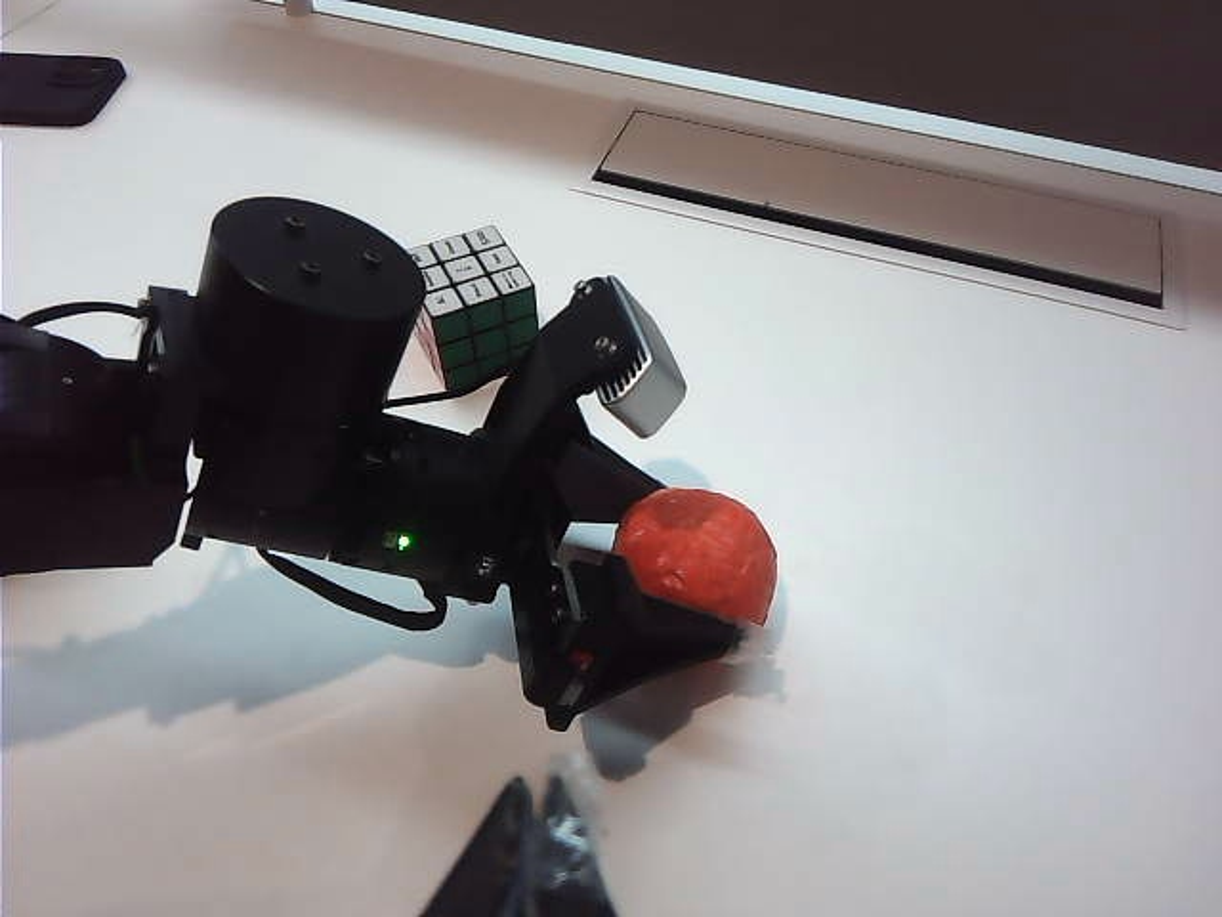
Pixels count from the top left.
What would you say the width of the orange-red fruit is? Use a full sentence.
A gripper closing on the orange-red fruit needs an opening of about 65 mm.

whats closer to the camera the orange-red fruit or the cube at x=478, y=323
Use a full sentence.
When the orange-red fruit and the cube at x=478, y=323 are compared by distance to the camera, the closer is the orange-red fruit.

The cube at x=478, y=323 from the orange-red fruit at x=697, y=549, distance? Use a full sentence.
The 3D distance between the cube at x=478, y=323 and the orange-red fruit at x=697, y=549 comes to 187 mm.

